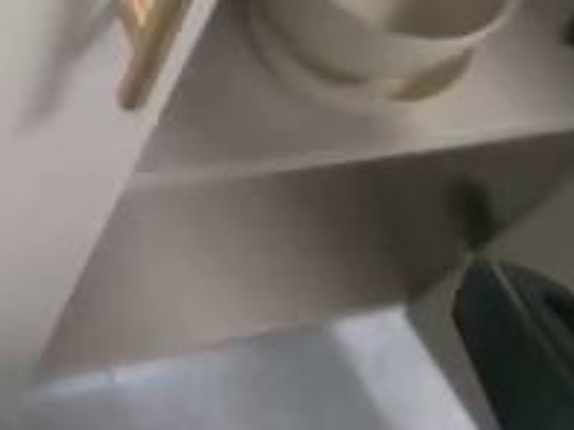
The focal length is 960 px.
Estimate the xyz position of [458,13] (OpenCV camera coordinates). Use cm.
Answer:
(8.7, -10.8, 58.0)

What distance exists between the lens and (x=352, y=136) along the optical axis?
0.53 meters

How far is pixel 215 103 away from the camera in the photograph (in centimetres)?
50.1

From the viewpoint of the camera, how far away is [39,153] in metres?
0.39

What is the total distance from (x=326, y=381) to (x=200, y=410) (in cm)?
14.1

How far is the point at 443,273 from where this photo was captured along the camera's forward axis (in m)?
0.88

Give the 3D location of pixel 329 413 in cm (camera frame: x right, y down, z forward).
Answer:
(3.9, 19.6, 97.1)

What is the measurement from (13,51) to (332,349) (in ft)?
2.38

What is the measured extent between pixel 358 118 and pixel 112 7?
0.23 metres

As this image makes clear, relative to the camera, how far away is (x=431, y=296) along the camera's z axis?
0.91 meters

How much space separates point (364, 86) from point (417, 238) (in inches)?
15.10

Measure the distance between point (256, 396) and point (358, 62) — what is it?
1.636 ft

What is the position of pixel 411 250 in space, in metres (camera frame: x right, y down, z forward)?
(0.103, 0.033, 0.911)

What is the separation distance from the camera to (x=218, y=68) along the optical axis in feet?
1.68

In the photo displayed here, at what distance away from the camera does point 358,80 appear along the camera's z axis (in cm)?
53.1

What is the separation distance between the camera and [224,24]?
52.8cm

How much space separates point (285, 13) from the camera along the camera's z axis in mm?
517
